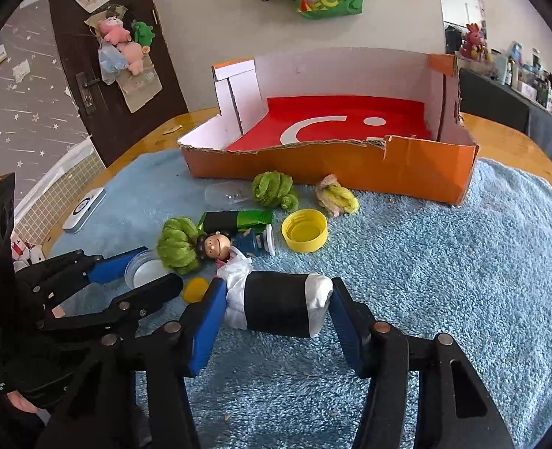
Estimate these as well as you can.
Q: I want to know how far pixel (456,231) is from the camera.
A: 5.0 in
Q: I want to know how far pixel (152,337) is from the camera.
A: 2.6 in
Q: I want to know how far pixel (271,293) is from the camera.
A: 4.3 in
